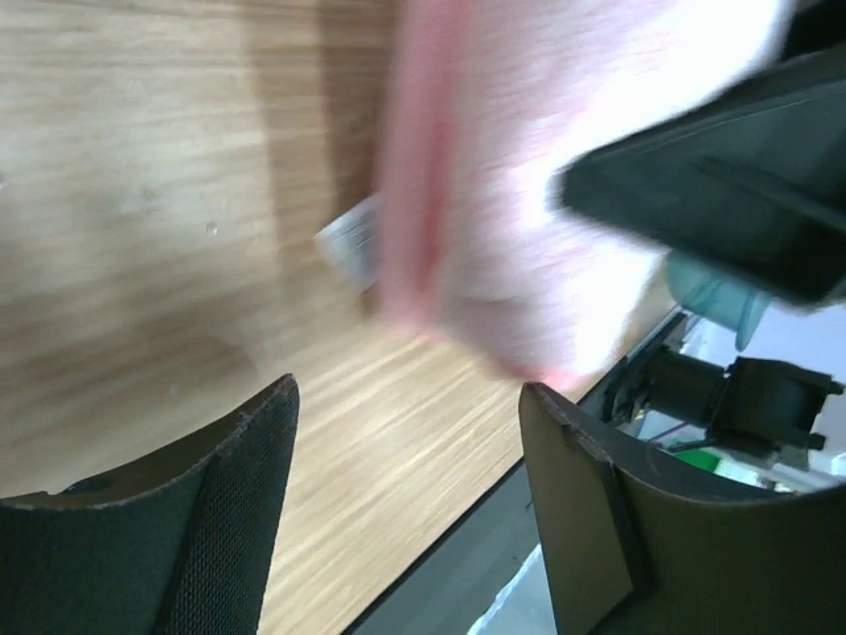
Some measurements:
Question: Whether the white barcode label at (348,238) is to the gripper's right.
1) Yes
2) No
Answer: 2) No

Question: lateral delta fingertips to the towel at (509,89)
1) 23 mm right
2) 23 mm left
Answer: 1) 23 mm right

Question: Estimate the camera's range to the towel at (509,89).
1) 228 mm
2) 115 mm
Answer: 2) 115 mm

